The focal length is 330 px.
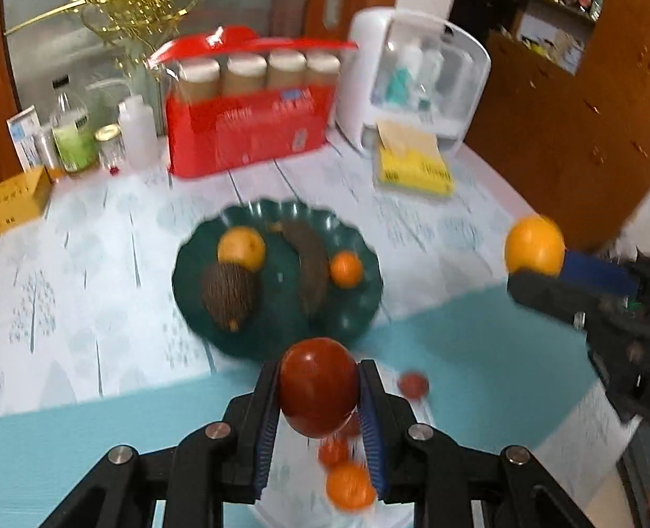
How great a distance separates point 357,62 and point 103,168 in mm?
496

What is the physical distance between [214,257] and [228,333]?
110mm

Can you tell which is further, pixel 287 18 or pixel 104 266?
pixel 287 18

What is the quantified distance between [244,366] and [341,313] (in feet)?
0.401

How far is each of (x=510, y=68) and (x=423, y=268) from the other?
201.2 cm

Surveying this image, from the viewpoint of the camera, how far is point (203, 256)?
1.226 ft

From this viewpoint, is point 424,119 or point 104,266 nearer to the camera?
point 104,266

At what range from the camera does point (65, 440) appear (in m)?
0.212

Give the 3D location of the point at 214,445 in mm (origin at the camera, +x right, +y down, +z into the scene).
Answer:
(-28, 45, 70)

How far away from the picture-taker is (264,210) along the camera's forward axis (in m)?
0.432

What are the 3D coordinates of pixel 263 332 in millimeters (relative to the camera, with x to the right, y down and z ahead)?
(-64, 72, 333)

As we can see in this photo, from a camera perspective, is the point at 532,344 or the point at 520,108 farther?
the point at 520,108

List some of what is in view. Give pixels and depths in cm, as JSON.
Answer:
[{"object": "dark green scalloped plate", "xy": [358, 311], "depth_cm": 35.9}, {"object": "small tangerine", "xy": [346, 269], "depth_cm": 36.7}, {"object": "desk", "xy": [67, 290], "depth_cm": 32.0}, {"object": "red tomato", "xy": [318, 386], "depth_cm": 10.5}, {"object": "rough brown avocado", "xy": [228, 295], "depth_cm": 29.9}, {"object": "dark elongated fruit", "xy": [310, 269], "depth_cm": 36.1}]

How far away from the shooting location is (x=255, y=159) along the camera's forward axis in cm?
52.0

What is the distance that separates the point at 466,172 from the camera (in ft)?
2.148

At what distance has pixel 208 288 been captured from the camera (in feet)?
0.983

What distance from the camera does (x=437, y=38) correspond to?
53.7 cm

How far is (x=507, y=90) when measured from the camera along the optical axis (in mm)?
1656
